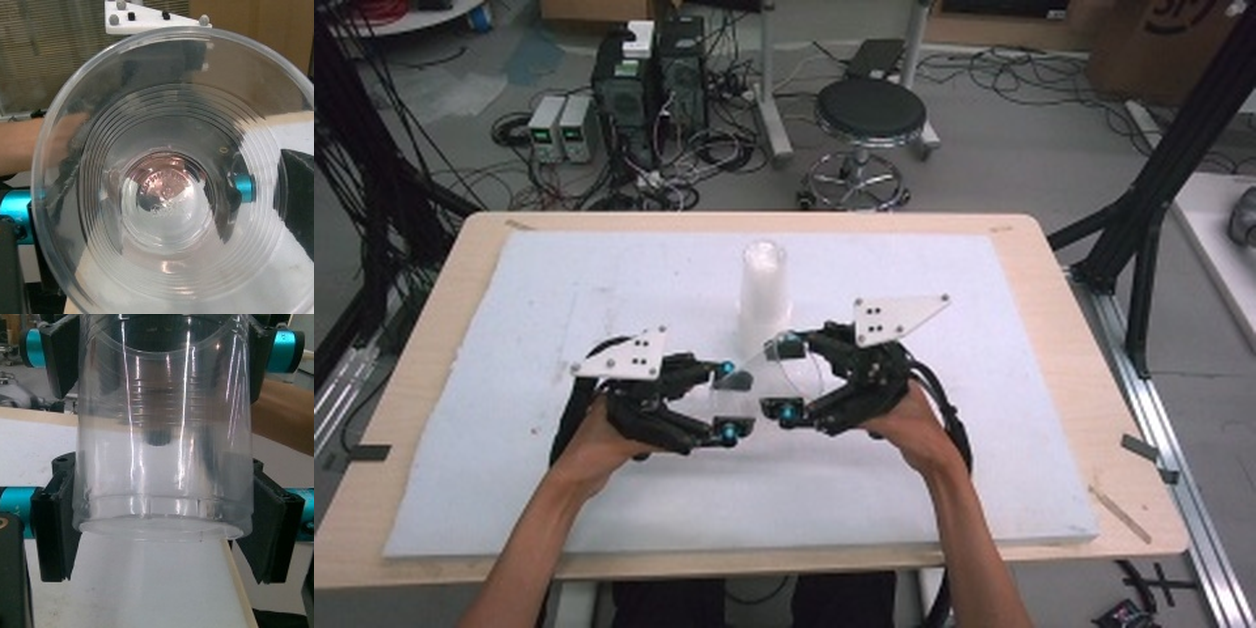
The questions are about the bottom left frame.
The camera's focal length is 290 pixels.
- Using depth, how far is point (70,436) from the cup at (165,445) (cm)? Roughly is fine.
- 43 cm.
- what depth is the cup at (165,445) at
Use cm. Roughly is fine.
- 8 cm.
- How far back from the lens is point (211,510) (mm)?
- 78 mm.
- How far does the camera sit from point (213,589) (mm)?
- 252 mm.
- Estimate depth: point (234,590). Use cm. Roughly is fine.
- 26 cm.
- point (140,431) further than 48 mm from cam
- Yes.
